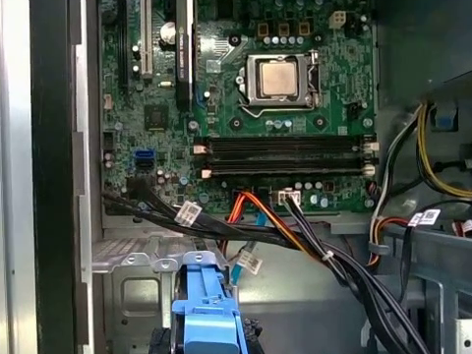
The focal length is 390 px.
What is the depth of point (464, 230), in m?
0.29
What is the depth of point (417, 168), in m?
0.36
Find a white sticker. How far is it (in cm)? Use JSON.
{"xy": [190, 211], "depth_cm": 27.9}
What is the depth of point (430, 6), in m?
0.28
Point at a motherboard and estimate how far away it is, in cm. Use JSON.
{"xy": [237, 56], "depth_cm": 34.6}
